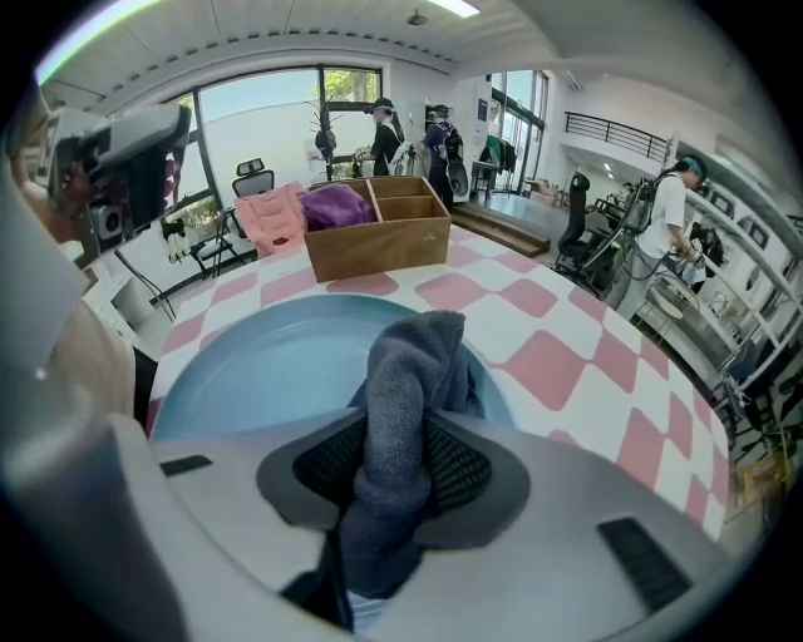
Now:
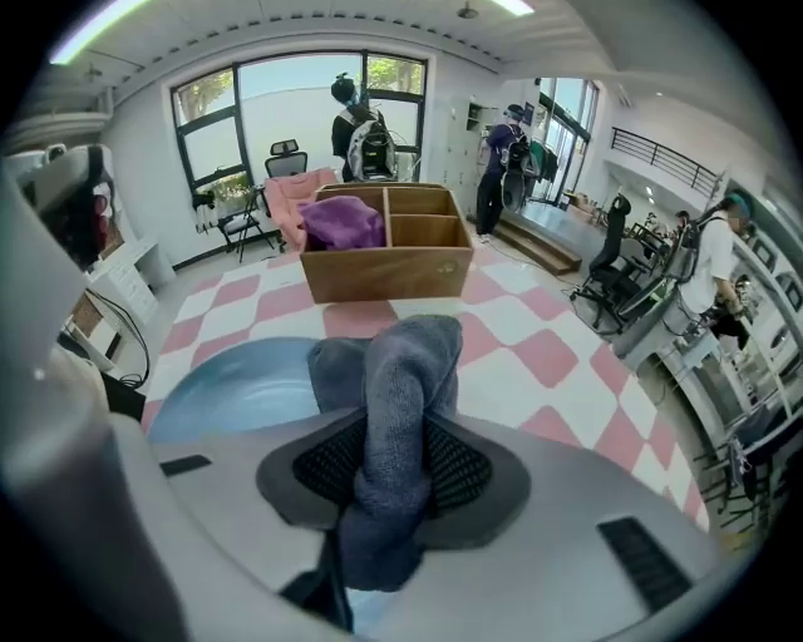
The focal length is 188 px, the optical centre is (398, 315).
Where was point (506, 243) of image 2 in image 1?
[476, 235]
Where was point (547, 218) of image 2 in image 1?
[512, 207]
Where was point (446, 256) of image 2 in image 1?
[428, 225]
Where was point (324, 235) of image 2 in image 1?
[324, 215]
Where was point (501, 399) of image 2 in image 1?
[499, 327]
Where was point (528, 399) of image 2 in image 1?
[522, 326]
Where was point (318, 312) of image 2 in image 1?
[322, 289]
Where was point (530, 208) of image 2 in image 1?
[494, 200]
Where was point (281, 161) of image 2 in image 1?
[248, 180]
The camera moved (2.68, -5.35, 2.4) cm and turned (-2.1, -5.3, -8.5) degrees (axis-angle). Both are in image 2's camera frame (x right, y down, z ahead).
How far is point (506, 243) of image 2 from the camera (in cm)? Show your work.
Same point in image 1: (476, 235)
Lens distortion: too large to triangulate
Depth ≈ 235.9 cm
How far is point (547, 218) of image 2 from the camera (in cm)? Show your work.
Same point in image 1: (512, 207)
Lens distortion: too large to triangulate
Depth ≈ 292.9 cm
